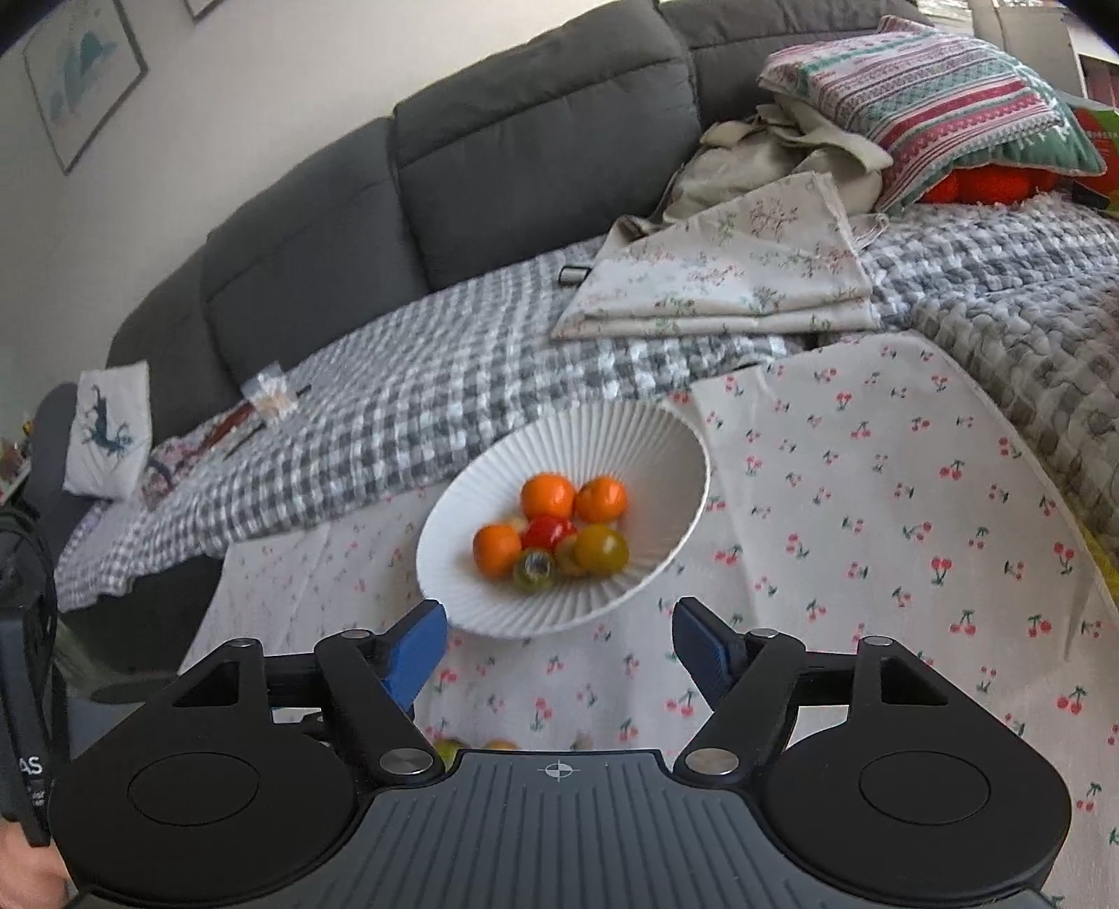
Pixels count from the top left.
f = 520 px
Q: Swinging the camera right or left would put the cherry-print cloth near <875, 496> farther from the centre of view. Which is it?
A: left
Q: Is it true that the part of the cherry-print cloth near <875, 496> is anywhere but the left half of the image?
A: yes
